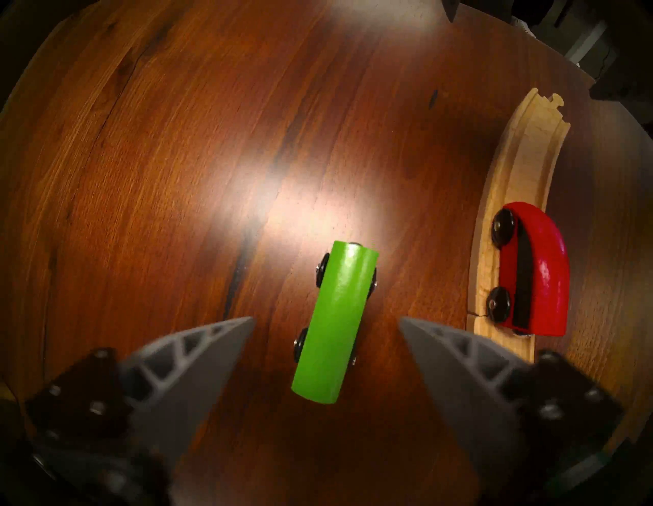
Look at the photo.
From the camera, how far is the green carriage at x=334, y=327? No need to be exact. 4 inches
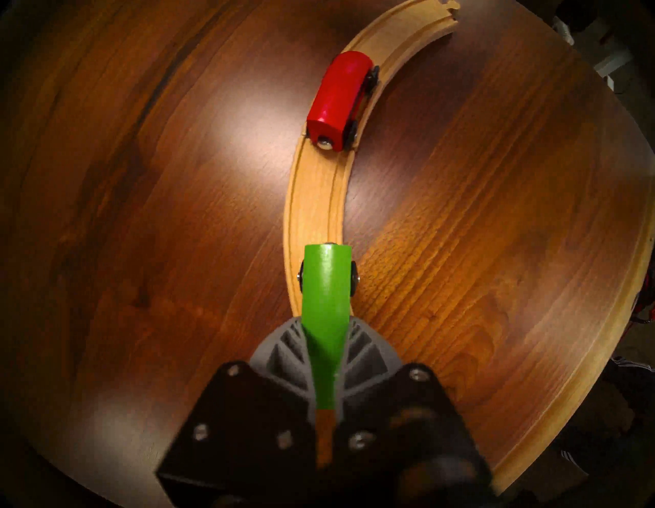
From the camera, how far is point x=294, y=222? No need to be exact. 7 inches
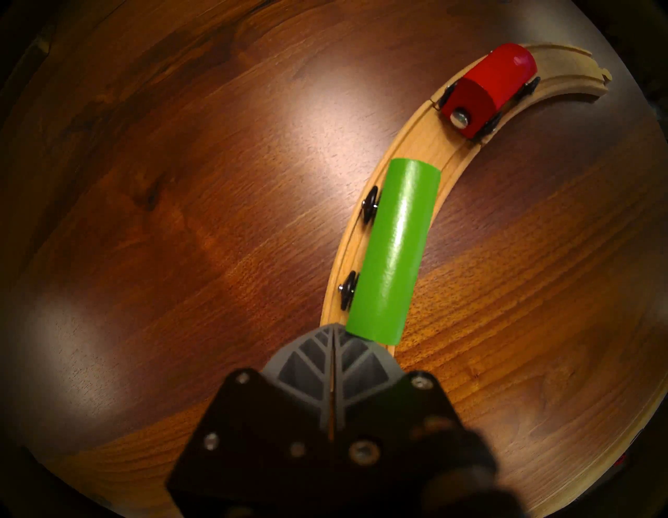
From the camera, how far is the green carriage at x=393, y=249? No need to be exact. 4 inches
